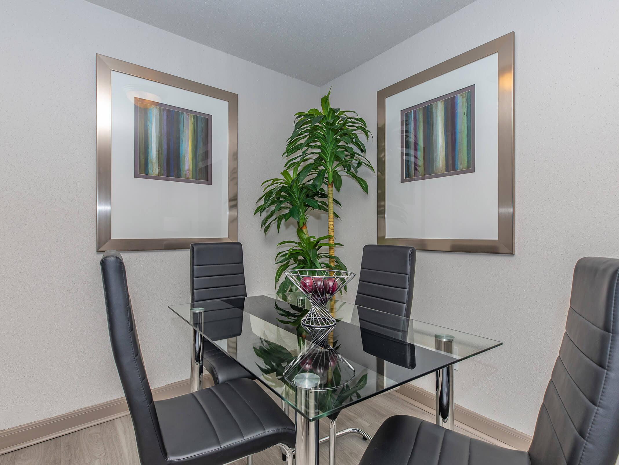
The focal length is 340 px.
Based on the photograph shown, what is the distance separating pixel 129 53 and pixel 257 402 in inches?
94.6

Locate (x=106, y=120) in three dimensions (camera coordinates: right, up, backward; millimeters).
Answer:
(-1355, 746, -2226)

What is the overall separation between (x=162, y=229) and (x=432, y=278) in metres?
2.00

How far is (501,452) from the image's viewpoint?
1.10m

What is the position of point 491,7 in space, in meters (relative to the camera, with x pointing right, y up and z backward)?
(1.12, 1.39, -2.09)

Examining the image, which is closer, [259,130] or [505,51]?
[505,51]

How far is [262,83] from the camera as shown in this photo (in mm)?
3013

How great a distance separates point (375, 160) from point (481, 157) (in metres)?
0.90

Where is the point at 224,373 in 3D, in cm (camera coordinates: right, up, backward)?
(-45, -74, -178)

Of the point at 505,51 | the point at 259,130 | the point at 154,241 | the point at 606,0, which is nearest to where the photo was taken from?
the point at 606,0

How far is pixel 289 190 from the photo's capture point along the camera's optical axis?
274 centimetres

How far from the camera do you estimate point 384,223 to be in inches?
108

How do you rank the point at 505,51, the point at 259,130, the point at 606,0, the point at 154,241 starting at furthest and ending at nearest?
1. the point at 259,130
2. the point at 154,241
3. the point at 505,51
4. the point at 606,0

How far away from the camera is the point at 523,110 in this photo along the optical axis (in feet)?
6.39

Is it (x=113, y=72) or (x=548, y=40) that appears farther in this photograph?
(x=113, y=72)

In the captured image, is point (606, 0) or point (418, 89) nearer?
point (606, 0)

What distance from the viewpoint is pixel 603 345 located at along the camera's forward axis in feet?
2.40

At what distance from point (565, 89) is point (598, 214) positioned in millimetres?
679

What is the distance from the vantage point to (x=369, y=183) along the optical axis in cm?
291

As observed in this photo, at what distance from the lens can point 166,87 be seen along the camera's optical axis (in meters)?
2.49

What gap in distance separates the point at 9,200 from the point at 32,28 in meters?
1.04

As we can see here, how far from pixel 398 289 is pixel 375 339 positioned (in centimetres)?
59

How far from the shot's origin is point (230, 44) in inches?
104
